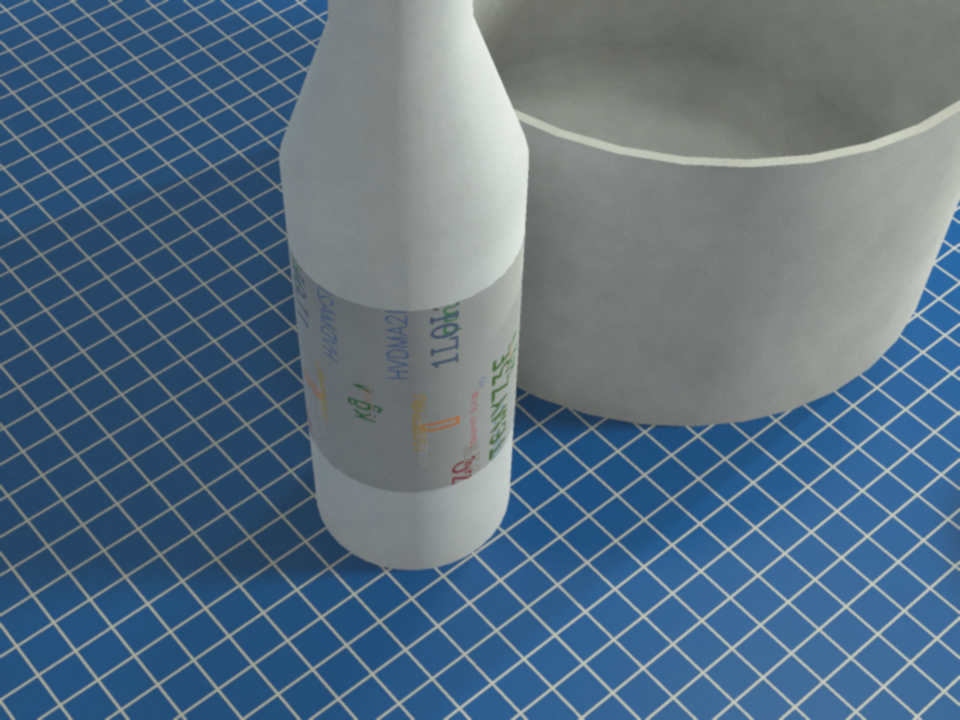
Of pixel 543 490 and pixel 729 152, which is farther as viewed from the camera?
pixel 729 152

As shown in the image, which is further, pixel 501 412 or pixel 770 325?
pixel 770 325

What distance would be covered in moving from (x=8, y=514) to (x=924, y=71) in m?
0.342

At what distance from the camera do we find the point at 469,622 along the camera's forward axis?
1.431 ft

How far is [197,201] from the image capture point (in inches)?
21.54

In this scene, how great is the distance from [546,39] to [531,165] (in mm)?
192

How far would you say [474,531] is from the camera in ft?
1.456

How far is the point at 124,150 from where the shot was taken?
56.4 cm

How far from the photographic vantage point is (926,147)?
0.413 meters

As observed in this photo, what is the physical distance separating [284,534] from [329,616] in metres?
0.032

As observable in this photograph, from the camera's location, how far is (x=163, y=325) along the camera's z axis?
0.508m

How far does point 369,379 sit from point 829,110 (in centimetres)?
27.7

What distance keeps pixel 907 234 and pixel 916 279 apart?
4.0cm

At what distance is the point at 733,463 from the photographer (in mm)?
475

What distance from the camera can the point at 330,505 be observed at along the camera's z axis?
442 mm

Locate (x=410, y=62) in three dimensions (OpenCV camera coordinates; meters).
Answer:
(-0.015, -0.063, 0.321)

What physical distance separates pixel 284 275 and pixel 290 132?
0.176 metres

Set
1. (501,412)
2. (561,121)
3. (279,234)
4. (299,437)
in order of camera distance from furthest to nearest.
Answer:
(561,121) → (279,234) → (299,437) → (501,412)

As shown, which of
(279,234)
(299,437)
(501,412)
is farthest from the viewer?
(279,234)

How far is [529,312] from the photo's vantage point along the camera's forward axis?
46.2 centimetres

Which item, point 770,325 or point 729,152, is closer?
point 770,325

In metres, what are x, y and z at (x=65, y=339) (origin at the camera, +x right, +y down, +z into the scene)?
(-0.139, -0.007, 0.503)

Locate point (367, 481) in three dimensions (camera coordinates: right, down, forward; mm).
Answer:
(-31, 34, 416)
